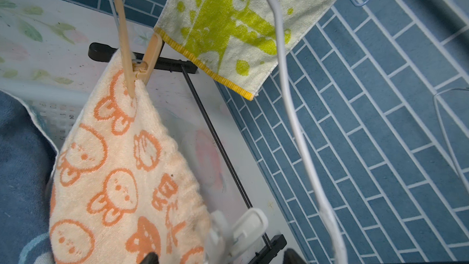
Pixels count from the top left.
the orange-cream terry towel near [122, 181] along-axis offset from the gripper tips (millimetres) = 114
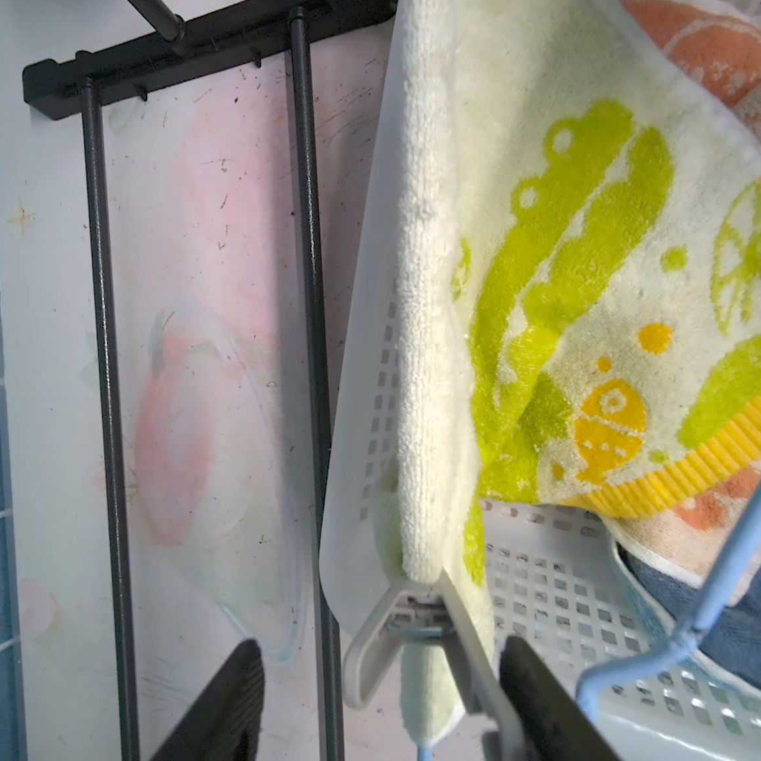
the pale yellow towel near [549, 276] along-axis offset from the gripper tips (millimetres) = 133
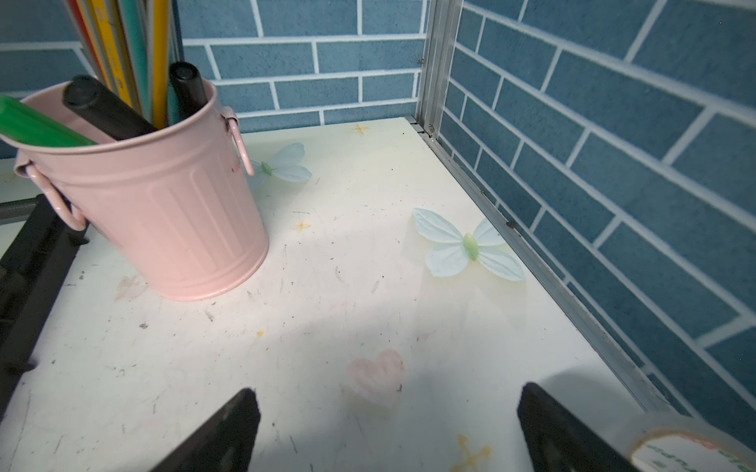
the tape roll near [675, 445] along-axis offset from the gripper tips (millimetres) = 14
